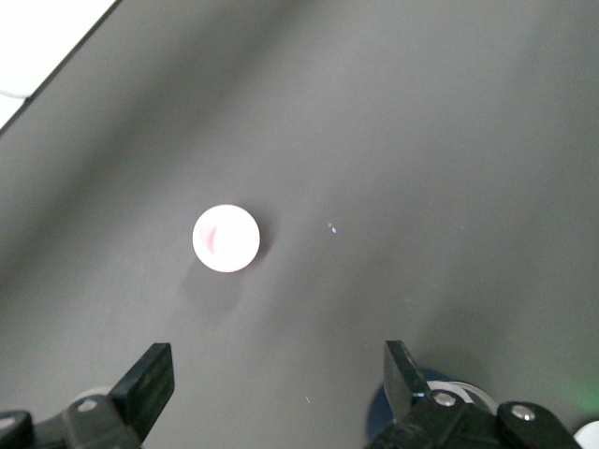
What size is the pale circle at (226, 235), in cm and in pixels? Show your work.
Actual span: about 8.0 cm
Opposite edges: (226, 204), (226, 272)
Apparent span = 272 - 204 = 68 px
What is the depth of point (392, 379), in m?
0.136
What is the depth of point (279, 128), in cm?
53.4
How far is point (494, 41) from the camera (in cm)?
62.3
